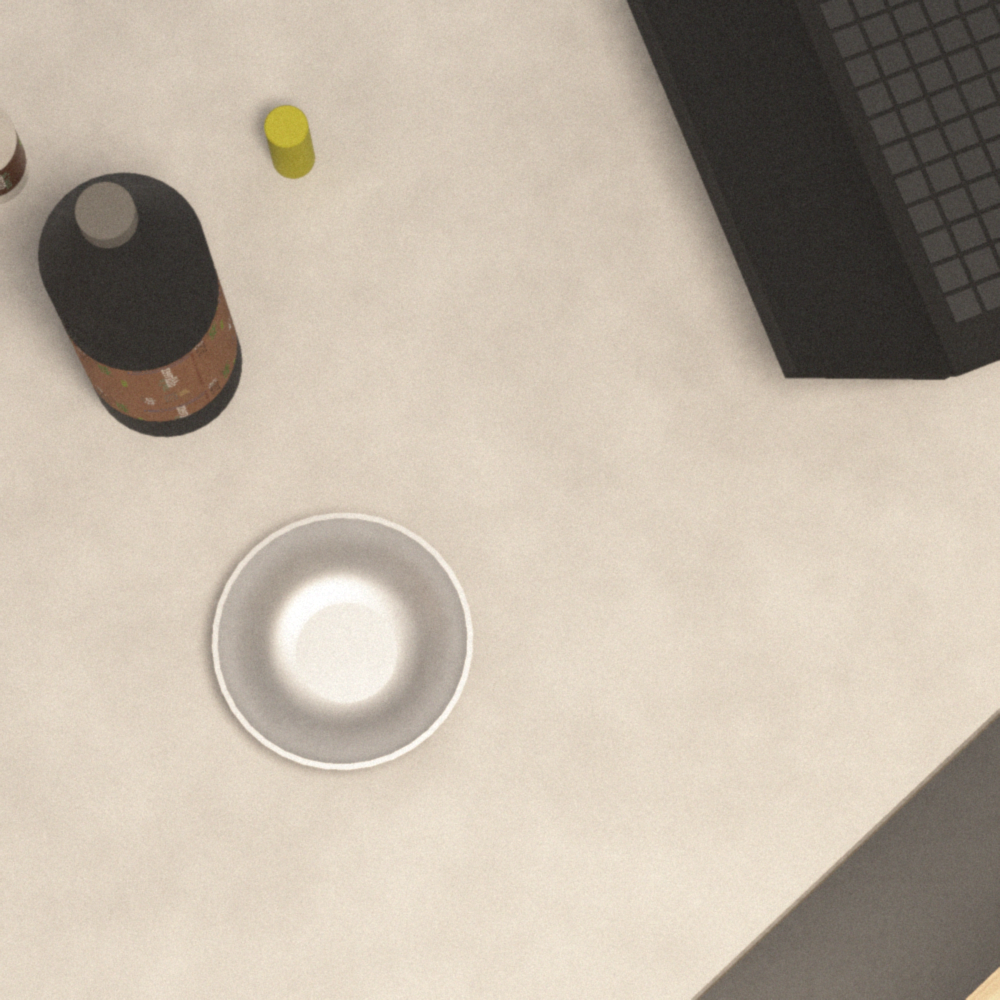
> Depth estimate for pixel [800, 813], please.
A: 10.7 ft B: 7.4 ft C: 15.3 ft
B
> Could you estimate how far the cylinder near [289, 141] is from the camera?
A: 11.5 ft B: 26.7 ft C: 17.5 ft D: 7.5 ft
D
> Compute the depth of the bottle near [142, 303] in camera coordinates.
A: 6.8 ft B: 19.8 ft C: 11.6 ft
A
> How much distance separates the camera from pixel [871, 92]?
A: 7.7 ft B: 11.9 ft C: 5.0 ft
A
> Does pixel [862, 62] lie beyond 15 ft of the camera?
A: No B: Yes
A
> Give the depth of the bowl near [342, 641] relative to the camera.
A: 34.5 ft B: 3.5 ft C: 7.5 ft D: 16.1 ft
C
